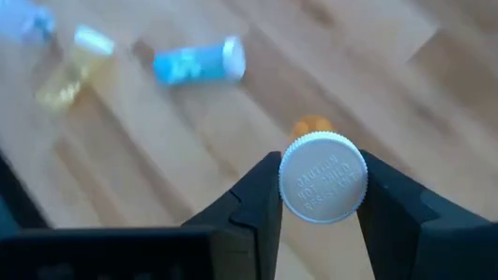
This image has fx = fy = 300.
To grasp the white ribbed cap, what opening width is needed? Around 26 millimeters, I'd say.
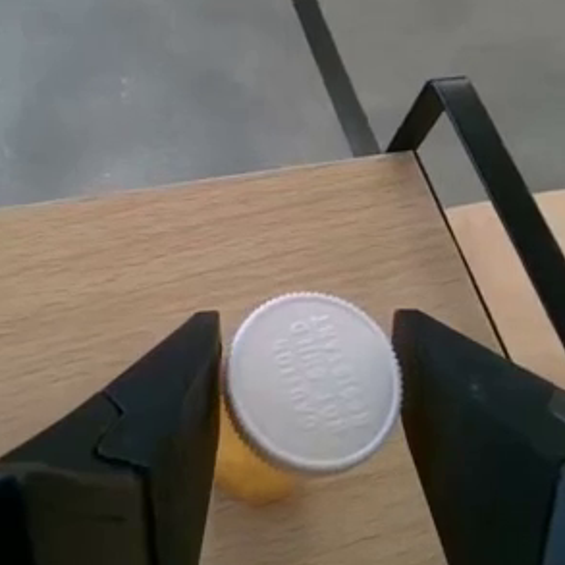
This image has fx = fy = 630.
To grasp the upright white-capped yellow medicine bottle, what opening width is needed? Around 25 millimeters, I'd say.
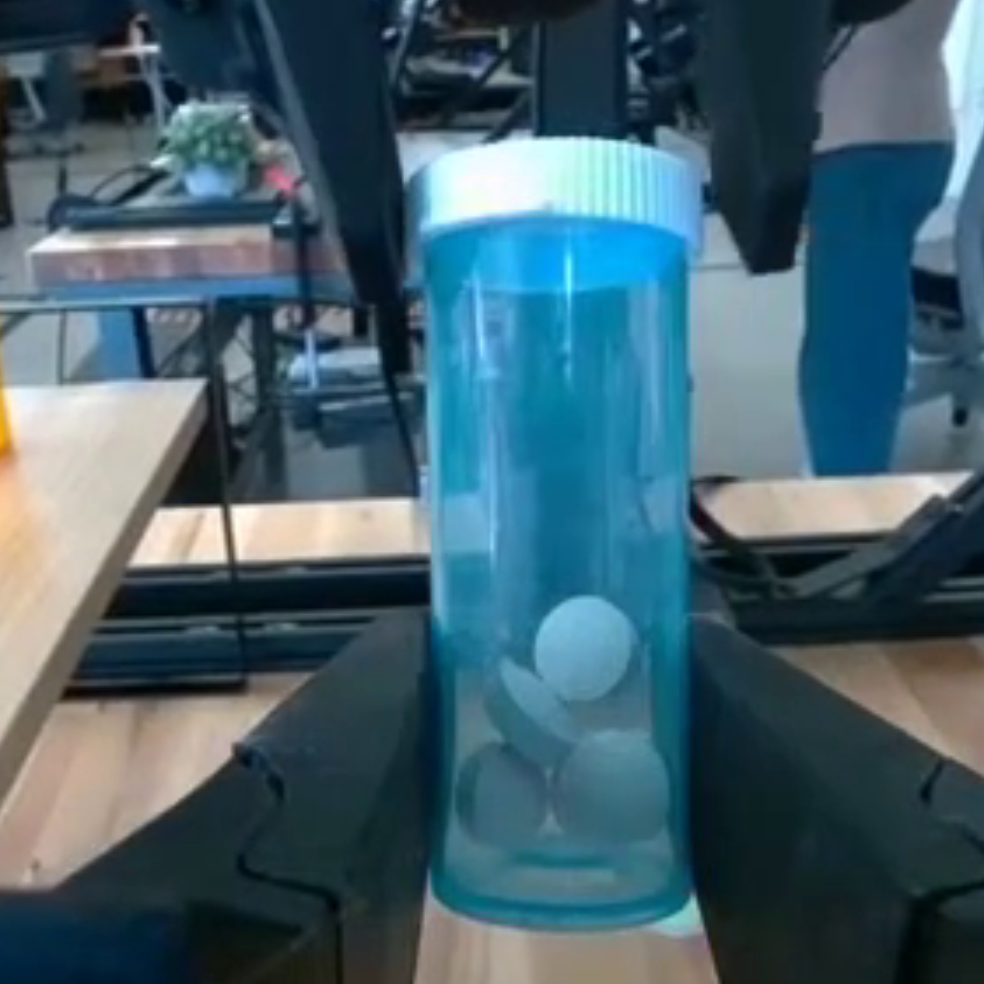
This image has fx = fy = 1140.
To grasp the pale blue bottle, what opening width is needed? Around 21 millimeters, I'd say.
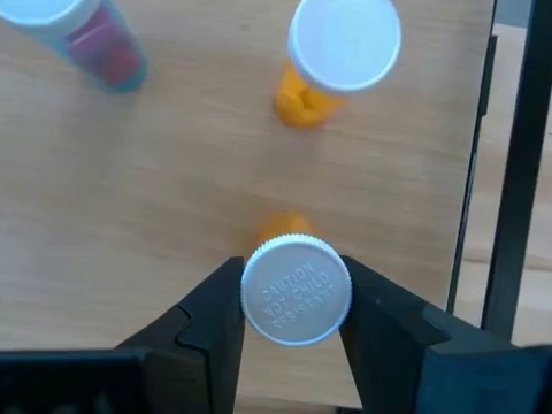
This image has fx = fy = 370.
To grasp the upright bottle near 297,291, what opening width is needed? Around 27 millimeters, I'd say.
